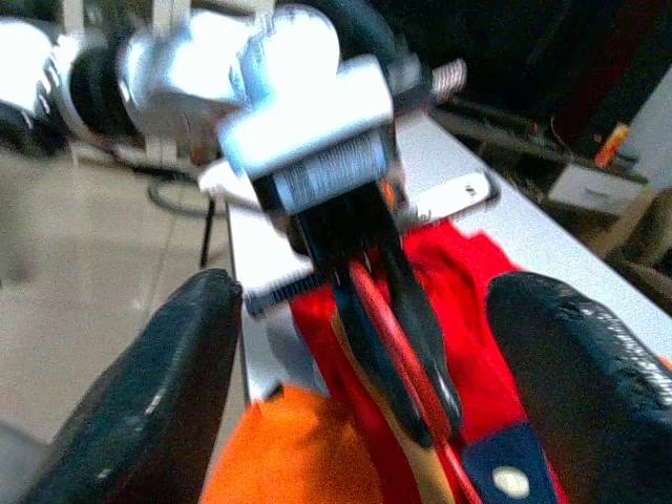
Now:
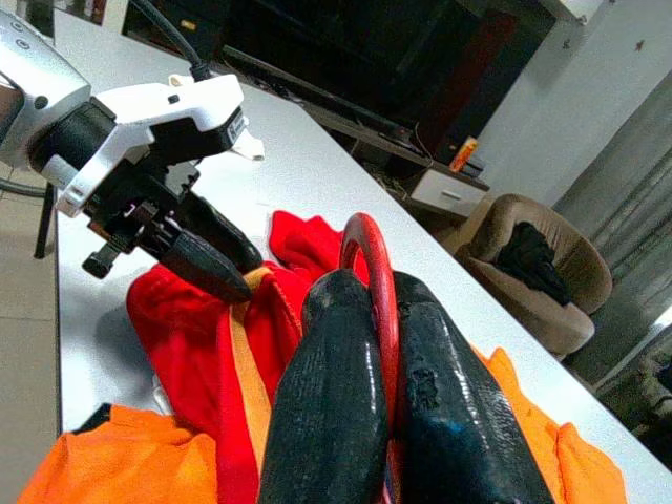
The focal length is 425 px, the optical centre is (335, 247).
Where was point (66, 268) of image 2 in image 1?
[242, 271]
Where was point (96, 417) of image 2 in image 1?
[274, 393]
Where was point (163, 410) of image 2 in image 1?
[323, 389]
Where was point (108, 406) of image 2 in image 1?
[282, 387]
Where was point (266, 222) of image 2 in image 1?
hidden
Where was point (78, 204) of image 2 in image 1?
moved
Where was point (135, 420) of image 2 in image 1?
[303, 395]
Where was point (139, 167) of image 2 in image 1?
hidden
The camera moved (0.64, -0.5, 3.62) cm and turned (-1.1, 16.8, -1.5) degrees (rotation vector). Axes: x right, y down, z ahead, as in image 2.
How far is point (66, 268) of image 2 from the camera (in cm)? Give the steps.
Same point in image 1: (242, 271)
Lens distortion: small
Corrected for the turn = (242, 271) rotated by (1.1, -16.8, 1.5) degrees = (98, 261)
Parallax in x = 98 - 66 = 32 px
Pixels from centre = 98 - 335 = -237 px
Depth = (focal length * move right - pixels from centre * move ahead) / parallax = (425 * 0.64 - (-237) * 3.62) / 32 = (272 - (-857.94)) / 32 = 1129.94 / 32 = 35.3 cm
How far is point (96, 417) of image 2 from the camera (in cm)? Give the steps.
Same point in image 1: (274, 393)
Lens distortion: small
Corrected for the turn = (274, 393) rotated by (1.1, -16.8, 1.5) degrees = (134, 393)
Parallax in x = 134 - 96 = 38 px
Pixels from centre = 134 - 335 = -201 px
Depth = (focal length * move right - pixels from centre * move ahead) / parallax = (425 * 0.64 - (-201) * 3.62) / 38 = (272 - (-727.62)) / 38 = 999.62 / 38 = 26.3 cm
